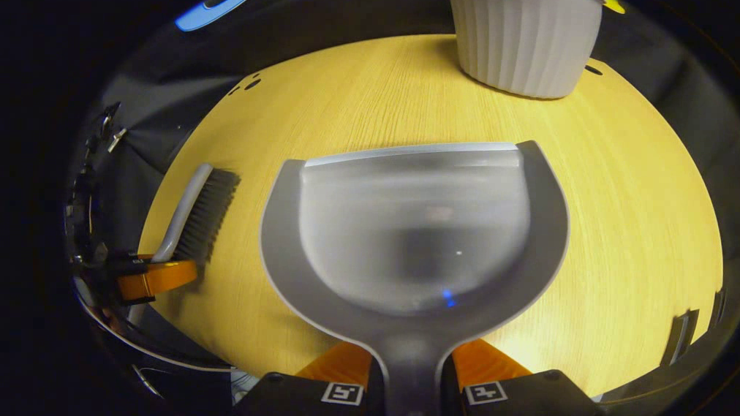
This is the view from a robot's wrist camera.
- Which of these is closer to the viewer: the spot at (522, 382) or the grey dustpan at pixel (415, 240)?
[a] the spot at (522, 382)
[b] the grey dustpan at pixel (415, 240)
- a
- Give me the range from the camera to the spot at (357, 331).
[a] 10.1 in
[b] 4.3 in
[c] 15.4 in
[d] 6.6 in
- b
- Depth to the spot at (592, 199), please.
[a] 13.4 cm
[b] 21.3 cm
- a
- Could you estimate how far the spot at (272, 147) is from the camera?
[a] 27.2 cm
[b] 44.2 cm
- a
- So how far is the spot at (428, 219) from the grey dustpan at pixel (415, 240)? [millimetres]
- 19 mm
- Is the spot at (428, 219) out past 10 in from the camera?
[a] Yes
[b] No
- b
